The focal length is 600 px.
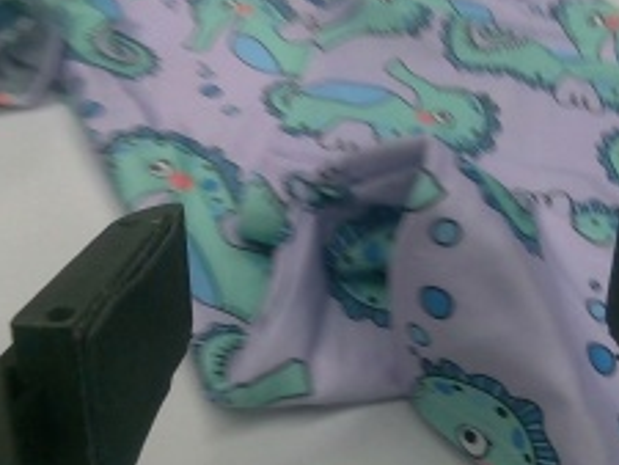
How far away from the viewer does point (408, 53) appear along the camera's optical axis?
0.905 ft

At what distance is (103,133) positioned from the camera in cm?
22.0

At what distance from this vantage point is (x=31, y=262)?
0.627 feet

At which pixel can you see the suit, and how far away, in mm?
(372, 105), 249 mm

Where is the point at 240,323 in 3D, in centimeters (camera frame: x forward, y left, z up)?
(17.5, 2.0, -2.6)

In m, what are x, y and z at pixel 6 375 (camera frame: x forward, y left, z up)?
(0.066, 0.032, -0.015)

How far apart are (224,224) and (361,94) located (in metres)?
0.093

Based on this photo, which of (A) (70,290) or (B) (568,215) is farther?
(B) (568,215)

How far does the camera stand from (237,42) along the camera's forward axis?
0.279 meters

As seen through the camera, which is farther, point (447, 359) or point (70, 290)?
point (447, 359)

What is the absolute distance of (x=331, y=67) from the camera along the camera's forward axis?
0.875 feet

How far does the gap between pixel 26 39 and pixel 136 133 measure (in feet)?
0.205

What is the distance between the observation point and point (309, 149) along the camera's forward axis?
0.753 feet

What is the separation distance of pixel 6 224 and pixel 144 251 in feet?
0.464

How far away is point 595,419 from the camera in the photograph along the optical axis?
13.4cm

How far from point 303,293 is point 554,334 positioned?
67 millimetres

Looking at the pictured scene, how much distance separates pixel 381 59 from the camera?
27.2cm
